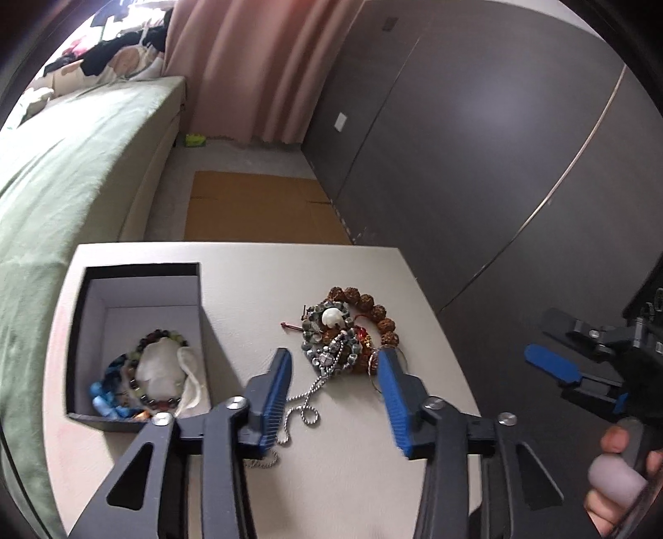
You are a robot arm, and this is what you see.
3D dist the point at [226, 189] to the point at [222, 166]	228 mm.
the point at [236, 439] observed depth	63 mm.
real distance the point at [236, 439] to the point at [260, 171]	1351 mm.
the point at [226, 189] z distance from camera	1004 mm.
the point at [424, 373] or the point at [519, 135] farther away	The point at [519, 135].
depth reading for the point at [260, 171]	1191 mm.
